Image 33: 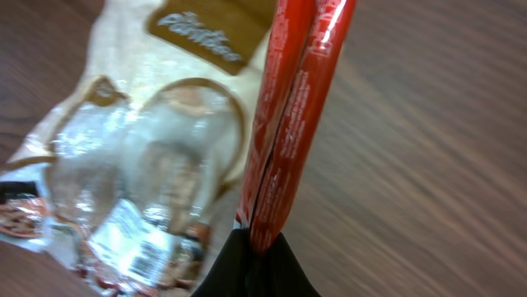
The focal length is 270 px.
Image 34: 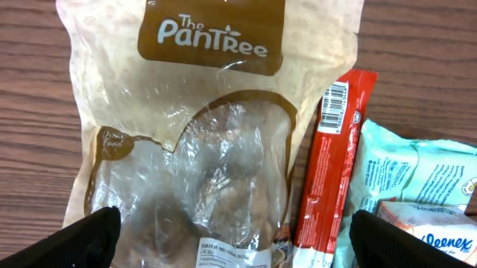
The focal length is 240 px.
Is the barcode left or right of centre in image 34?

Right.

